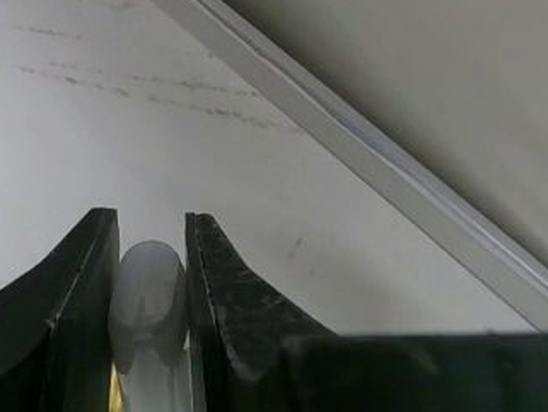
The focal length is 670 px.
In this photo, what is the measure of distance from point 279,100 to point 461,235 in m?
0.147

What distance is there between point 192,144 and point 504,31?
0.188 metres

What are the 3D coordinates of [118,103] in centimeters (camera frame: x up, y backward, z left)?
(6.5, -41.5, 9.9)

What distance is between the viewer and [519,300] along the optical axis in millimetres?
446

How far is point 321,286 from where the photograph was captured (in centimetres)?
40.9

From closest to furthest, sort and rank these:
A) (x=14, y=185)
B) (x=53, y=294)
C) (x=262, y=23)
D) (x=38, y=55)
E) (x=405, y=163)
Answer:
(x=53, y=294)
(x=14, y=185)
(x=38, y=55)
(x=405, y=163)
(x=262, y=23)

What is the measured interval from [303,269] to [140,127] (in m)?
0.132

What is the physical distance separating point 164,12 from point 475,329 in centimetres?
28.2

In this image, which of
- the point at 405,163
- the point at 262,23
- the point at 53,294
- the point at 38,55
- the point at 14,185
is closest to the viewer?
the point at 53,294

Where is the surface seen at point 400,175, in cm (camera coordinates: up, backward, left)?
(2.1, -46.2, -8.3)

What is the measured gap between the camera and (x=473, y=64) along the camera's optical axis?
392 mm

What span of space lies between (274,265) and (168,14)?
0.611 ft

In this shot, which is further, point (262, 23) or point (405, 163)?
point (262, 23)

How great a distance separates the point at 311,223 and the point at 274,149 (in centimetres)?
5.3

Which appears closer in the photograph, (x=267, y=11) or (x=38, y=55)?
(x=38, y=55)

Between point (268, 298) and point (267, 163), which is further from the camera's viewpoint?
point (267, 163)

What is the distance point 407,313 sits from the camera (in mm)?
417

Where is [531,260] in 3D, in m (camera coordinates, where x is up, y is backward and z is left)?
(-0.034, -0.468, -0.166)

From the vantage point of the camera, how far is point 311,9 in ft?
1.495

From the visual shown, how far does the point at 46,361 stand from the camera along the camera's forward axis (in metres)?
0.070

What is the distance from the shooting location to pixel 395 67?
0.440 m

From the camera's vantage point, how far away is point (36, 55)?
411 mm

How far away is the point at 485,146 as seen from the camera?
43.6cm
